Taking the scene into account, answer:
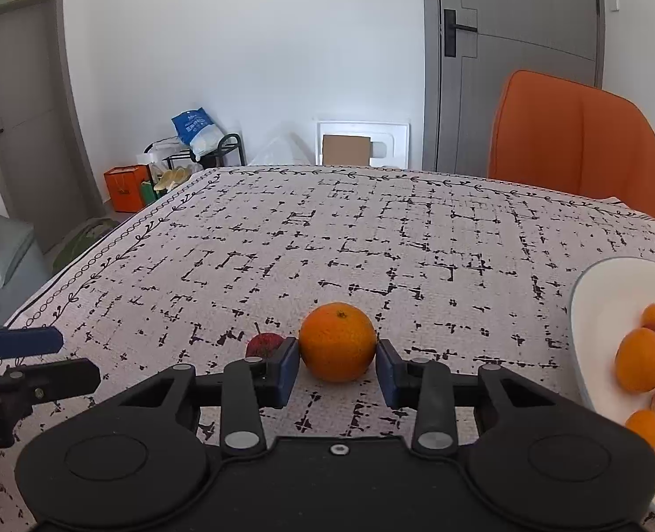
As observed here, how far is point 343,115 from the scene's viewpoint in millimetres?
1531

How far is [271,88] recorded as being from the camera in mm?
1546

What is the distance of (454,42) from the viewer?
114.6cm

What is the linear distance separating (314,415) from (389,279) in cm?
11.2

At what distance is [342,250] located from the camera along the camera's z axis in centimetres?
26.2

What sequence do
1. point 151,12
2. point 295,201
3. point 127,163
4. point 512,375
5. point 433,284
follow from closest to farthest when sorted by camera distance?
point 512,375, point 433,284, point 295,201, point 151,12, point 127,163

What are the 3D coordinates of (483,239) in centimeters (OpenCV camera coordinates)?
(13.5, -2.3, 26.3)

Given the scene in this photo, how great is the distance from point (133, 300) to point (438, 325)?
0.225 m

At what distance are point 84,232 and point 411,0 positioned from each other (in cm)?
259.3

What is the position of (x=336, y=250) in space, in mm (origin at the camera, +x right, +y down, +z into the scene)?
(7, -12, 263)

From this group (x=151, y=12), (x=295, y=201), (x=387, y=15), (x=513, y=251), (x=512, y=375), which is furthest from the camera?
(x=151, y=12)

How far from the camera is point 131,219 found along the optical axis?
35.9 cm

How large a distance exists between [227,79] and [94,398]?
184.8 centimetres

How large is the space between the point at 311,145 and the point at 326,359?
1.679m

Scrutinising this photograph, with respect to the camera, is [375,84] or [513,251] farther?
[375,84]

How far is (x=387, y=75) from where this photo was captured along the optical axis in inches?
53.16

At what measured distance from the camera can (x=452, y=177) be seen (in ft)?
1.249

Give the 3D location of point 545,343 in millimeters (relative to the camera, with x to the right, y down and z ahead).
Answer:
(135, 48, 169)

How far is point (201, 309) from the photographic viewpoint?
217 millimetres

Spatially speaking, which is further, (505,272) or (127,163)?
(127,163)

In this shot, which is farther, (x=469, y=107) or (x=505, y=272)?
(x=469, y=107)

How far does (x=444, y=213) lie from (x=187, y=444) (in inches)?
11.73

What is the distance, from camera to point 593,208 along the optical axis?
30.4 cm
